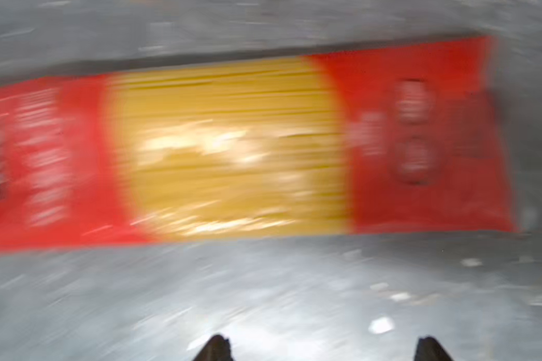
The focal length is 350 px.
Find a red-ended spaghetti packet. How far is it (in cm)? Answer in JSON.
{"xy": [346, 141], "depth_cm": 16.3}
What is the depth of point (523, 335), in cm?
17.4
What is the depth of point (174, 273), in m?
0.192
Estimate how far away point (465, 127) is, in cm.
15.9
